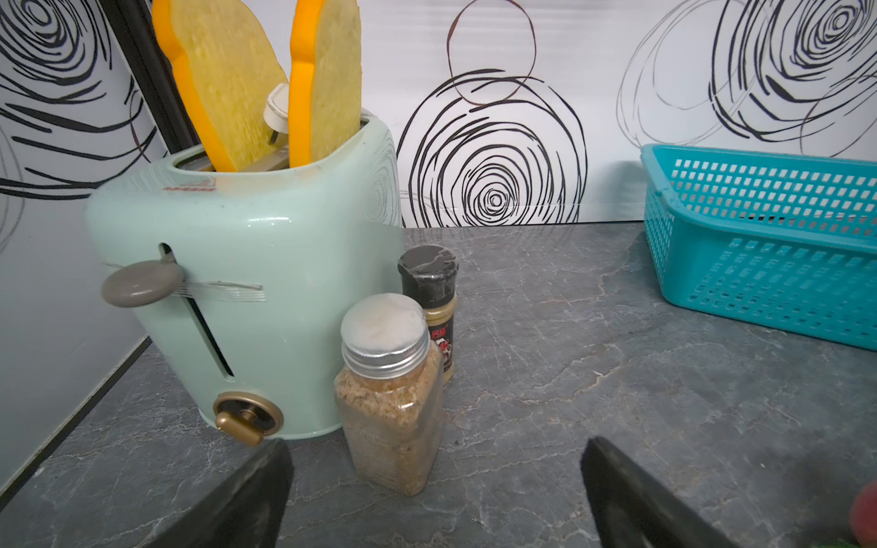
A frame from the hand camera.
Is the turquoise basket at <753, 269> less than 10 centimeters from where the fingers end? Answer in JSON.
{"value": false}

